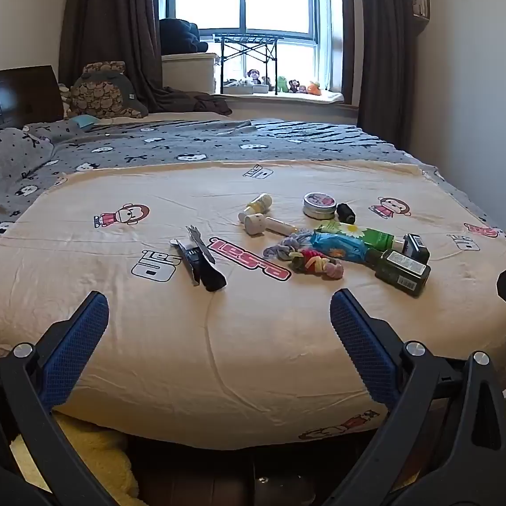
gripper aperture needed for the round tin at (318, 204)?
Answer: roughly 6.6 cm
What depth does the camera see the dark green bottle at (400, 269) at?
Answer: 31.4 cm, roughly.
